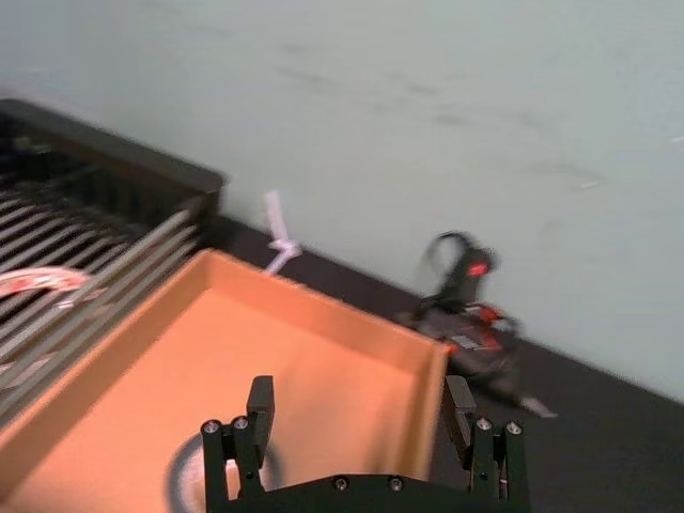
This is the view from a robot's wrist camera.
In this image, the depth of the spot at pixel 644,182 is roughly 30.4 centimeters.
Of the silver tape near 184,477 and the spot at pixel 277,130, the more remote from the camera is the spot at pixel 277,130.
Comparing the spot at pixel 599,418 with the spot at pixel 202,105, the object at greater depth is the spot at pixel 202,105.
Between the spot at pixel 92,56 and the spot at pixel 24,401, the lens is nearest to the spot at pixel 24,401.
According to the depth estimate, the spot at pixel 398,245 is 39.9 centimeters from the camera.
